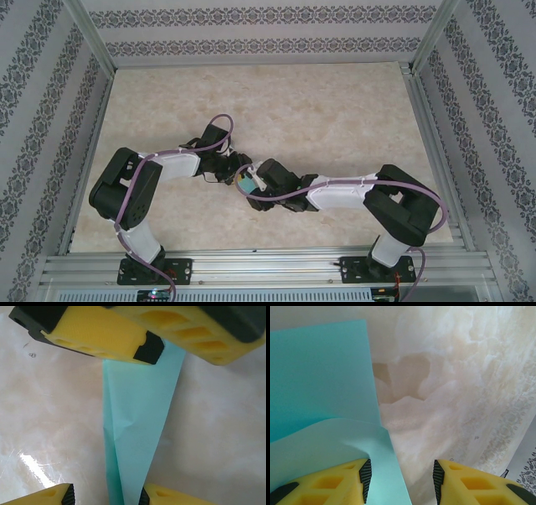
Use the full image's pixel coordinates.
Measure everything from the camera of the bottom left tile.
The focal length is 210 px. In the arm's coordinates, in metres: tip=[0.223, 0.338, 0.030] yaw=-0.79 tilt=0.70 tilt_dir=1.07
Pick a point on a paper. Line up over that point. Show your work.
Paper: at (139, 408)
Where the gripper would land: (114, 487)
Error right in the image ≈ 0.015 m
Error up in the image ≈ 0.044 m
Image right, in the arm's axes = (cos(yaw), sin(yaw)) = (cos(-0.79), sin(-0.79)) = (0.704, -0.710)
Image up, in the arm's axes = (-sin(yaw), cos(yaw)) = (0.710, 0.704)
Move = error right · image right + error up · image up = 0.015 · (0.704, -0.710) + 0.044 · (0.710, 0.704) = (0.042, 0.020) m
Target = tip + move = (0.223, 0.338) + (0.042, 0.020) = (0.265, 0.358) m
Distance to move = √(0.042² + 0.020²) = 0.047 m
Lined up to begin with (within 0.02 m)? 0.047 ≥ 0.02, so no
